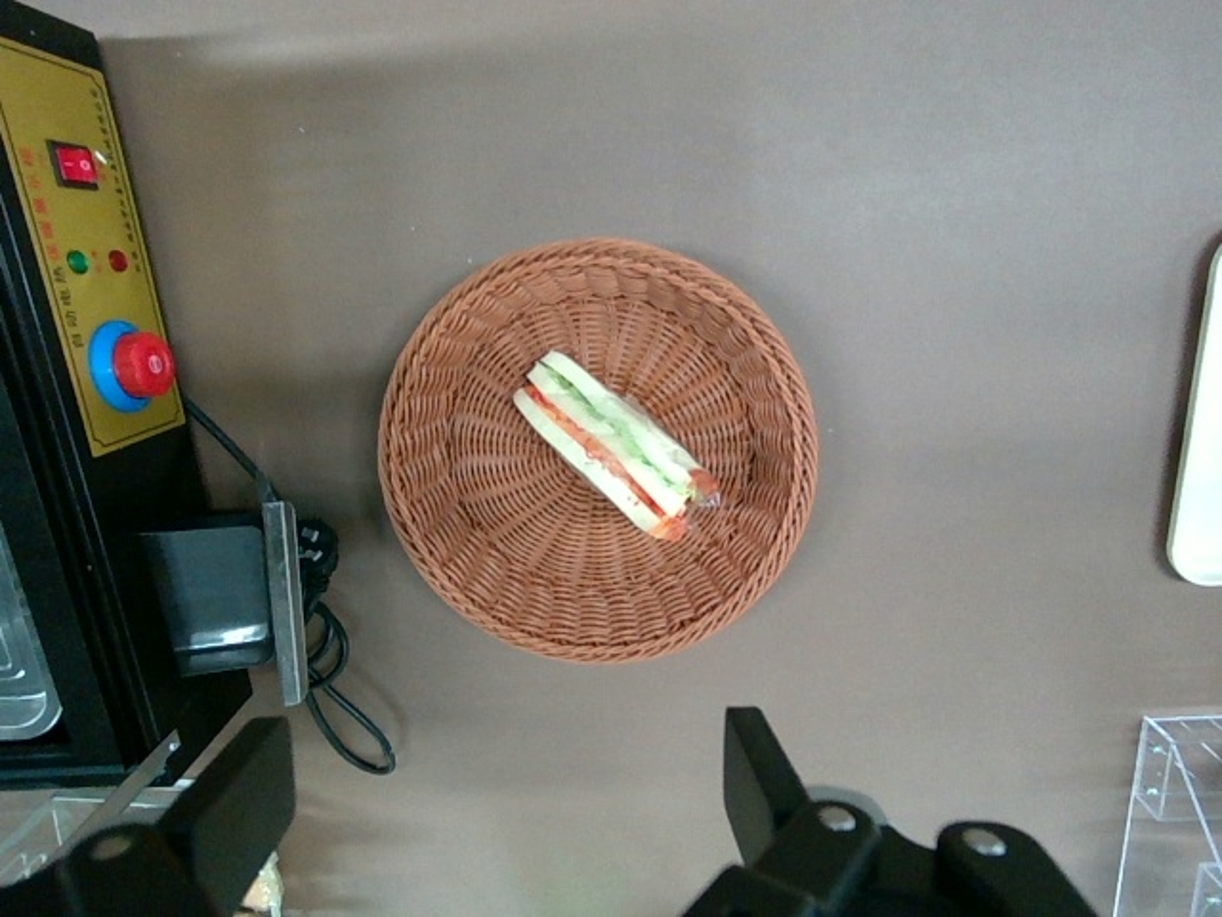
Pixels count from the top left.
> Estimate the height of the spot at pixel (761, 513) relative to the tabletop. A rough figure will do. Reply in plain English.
It's 3 centimeters up.
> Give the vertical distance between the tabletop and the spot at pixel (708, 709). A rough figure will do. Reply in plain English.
It's 0 centimeters up.
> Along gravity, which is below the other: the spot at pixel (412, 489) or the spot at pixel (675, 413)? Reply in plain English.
The spot at pixel (675, 413) is lower.
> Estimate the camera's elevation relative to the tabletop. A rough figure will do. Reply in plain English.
The camera is at 53 centimeters.
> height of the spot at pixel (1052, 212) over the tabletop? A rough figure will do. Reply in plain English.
Its height is 0 centimeters.
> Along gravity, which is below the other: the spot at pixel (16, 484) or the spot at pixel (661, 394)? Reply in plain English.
The spot at pixel (661, 394) is lower.
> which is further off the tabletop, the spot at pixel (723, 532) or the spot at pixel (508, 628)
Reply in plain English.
It's the spot at pixel (508, 628).
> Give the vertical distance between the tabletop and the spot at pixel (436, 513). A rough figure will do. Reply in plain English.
It's 3 centimeters up.
